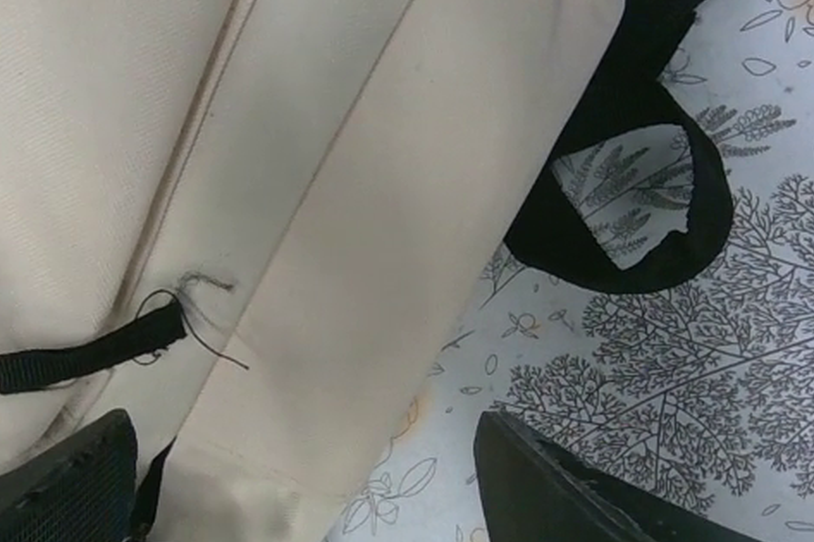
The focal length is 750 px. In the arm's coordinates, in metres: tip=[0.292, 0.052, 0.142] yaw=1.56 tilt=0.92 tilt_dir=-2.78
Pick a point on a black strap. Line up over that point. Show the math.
Black strap: pixel (23, 372)
Where the gripper would land: (476, 375)
Offset right in the image ≈ -0.075 m
Offset up in the image ≈ 0.009 m
Image right, in the arm's axes = (cos(yaw), sin(yaw)) = (cos(1.56), sin(1.56)) = (0.011, 1.000)
Image up, in the arm's axes = (-sin(yaw), cos(yaw)) = (-1.000, 0.011)
Move = offset right × image right + offset up × image up = -0.075 × (0.011, 1.000) + 0.009 × (-1.000, 0.011) = (-0.010, -0.075) m
Target = tip + move = (0.292, 0.052) + (-0.010, -0.075) = (0.282, -0.023) m
Length of the move = √((-0.010)² + (-0.075)²) = 0.076 m
Lined up already (within 0.02 m)? 0.076 ≥ 0.02, so no
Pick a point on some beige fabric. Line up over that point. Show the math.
Beige fabric: pixel (43, 116)
Where the gripper would land: (476, 375)
Offset right in the image ≈ -0.065 m
Offset up in the image ≈ 0.069 m
Image right, in the arm's axes = (cos(yaw), sin(yaw)) = (cos(1.56), sin(1.56)) = (0.011, 1.000)
Image up, in the arm's axes = (-sin(yaw), cos(yaw)) = (-1.000, 0.011)
Move = offset right × image right + offset up × image up = -0.065 × (0.011, 1.000) + 0.069 × (-1.000, 0.011) = (-0.070, -0.064) m
Target = tip + move = (0.292, 0.052) + (-0.070, -0.064) = (0.222, -0.012) m
Length of the move = √((-0.070)² + (-0.064)²) = 0.095 m
Lined up already (within 0.02 m)? 0.095 ≥ 0.02, so no
